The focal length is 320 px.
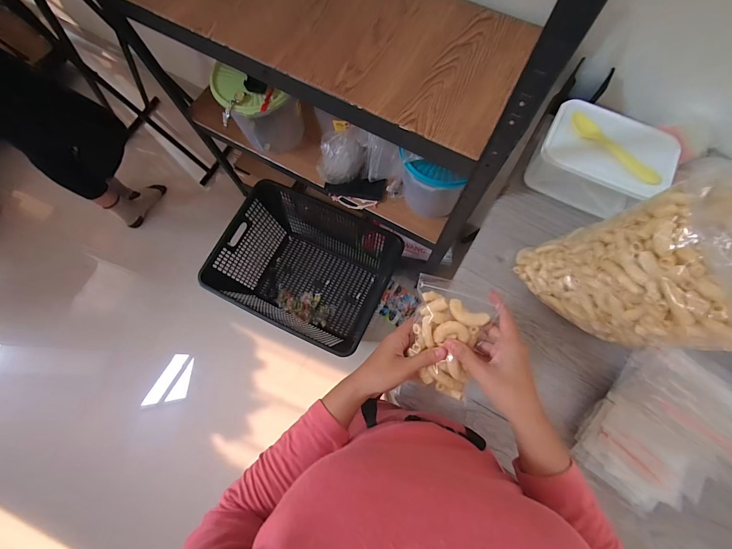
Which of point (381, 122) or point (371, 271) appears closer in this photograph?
point (381, 122)

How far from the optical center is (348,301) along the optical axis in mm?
1368

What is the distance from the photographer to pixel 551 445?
306mm

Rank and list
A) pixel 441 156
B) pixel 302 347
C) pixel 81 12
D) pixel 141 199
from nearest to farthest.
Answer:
pixel 441 156, pixel 302 347, pixel 141 199, pixel 81 12

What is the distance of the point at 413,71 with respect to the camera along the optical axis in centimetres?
56.6

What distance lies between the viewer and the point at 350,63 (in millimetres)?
570

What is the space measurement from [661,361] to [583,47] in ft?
1.777

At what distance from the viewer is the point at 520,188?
0.588m

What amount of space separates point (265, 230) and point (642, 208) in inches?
47.48

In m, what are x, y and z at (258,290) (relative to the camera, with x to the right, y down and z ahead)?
(-0.467, 0.068, 1.375)

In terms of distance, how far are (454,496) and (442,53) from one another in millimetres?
664

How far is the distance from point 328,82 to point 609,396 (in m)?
0.671

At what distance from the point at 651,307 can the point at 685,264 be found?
51 mm

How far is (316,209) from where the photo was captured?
4.022 feet

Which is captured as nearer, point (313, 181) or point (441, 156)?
point (441, 156)

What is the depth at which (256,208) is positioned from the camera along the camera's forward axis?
1.206m

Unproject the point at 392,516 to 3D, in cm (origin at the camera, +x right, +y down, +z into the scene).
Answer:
(1.8, 15.9, 20.9)

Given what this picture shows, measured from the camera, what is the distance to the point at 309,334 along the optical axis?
1.291m

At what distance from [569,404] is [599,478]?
4.28 inches

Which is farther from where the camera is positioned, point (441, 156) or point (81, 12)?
point (81, 12)

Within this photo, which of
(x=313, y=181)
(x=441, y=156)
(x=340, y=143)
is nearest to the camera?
(x=441, y=156)

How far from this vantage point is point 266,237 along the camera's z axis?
133.7 centimetres

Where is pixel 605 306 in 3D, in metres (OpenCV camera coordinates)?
(0.290, 0.039, 0.384)
